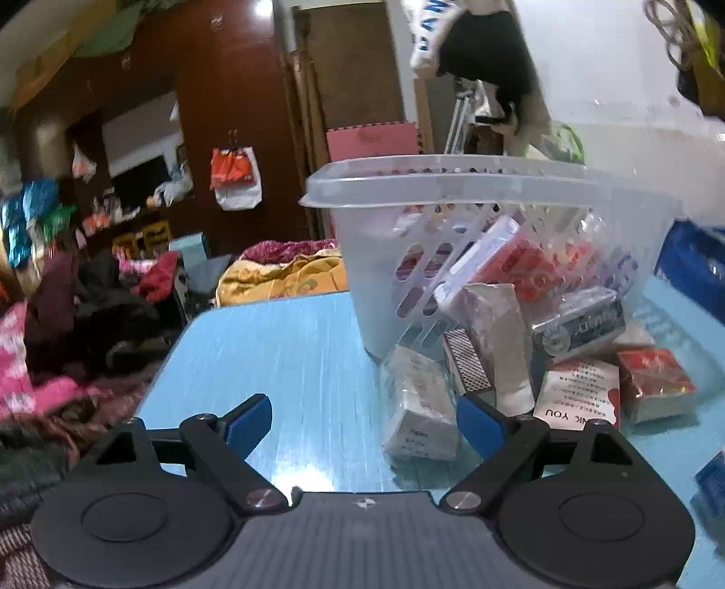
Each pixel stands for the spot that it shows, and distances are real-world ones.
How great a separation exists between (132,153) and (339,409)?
3.209 metres

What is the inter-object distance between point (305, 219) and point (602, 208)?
2261mm

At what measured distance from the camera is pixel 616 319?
0.165 metres

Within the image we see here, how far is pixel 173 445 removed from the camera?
0.274 feet

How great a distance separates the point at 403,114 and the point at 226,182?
4.906 feet

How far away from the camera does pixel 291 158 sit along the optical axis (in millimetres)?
2038

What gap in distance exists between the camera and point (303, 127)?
2180mm

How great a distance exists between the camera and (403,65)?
2131 mm

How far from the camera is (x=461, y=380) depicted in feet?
0.574

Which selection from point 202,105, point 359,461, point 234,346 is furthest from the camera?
point 202,105

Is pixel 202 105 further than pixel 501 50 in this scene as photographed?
Yes

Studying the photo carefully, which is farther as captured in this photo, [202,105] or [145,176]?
[145,176]

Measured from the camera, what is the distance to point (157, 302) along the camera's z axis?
0.788 meters

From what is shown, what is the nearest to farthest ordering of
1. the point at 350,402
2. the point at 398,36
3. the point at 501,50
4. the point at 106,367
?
the point at 350,402
the point at 106,367
the point at 501,50
the point at 398,36

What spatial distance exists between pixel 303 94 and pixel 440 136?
3.599 feet

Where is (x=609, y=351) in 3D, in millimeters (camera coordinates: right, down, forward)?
(166, 20, 182)

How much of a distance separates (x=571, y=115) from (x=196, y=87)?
2.220 m

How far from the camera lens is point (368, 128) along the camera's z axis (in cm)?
232.4

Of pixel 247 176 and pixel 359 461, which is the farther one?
pixel 247 176

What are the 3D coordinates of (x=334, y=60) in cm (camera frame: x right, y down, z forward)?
(-22.5, -207.0, 207.4)

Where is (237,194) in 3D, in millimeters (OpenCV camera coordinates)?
(-852, -873, 2080)

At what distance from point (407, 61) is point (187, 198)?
202.3 cm

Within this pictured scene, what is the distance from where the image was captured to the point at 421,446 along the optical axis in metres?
0.147
